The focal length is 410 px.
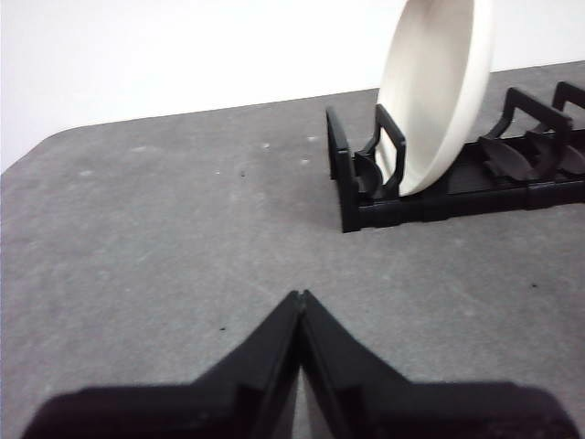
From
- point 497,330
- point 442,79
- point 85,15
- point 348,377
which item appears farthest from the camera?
point 85,15

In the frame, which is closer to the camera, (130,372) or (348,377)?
(348,377)

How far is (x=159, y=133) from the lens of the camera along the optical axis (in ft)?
2.19

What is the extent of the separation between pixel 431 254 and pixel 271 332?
10.26 inches

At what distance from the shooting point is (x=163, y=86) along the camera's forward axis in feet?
2.38

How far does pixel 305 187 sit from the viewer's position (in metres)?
0.46

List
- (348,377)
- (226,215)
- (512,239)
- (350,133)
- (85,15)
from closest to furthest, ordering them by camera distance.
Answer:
(348,377) → (512,239) → (226,215) → (350,133) → (85,15)

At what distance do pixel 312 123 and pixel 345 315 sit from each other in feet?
1.32

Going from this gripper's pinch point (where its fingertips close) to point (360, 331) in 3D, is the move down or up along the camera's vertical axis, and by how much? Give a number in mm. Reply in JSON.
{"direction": "down", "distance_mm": 45}

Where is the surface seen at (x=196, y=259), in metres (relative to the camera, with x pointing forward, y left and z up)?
(0.365, 0.090, -0.034)

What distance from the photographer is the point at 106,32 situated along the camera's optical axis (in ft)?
2.22

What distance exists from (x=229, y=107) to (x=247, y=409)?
2.396 ft

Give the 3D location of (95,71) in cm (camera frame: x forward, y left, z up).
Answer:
(70.7, 34.5, 25.1)

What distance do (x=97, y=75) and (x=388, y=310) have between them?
2.167 ft

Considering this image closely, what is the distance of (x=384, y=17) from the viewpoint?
684 mm

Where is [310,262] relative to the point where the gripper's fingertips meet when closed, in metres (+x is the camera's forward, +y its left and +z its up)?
(0.221, -0.008, -0.005)

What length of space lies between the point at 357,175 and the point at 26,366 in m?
0.33

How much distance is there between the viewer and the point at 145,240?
0.40 m

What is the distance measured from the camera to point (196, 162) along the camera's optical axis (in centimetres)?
55.2

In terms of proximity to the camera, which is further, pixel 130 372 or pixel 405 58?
pixel 405 58

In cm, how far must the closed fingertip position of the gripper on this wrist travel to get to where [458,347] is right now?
17.3

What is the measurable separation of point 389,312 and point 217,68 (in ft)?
1.88

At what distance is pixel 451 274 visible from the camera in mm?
312

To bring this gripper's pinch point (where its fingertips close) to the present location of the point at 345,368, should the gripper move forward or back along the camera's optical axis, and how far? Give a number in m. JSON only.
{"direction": "back", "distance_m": 0.040}

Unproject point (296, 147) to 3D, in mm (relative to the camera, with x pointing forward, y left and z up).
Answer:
(556, 4, 97)

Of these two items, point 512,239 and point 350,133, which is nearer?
point 512,239

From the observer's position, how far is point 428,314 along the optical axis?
282 millimetres
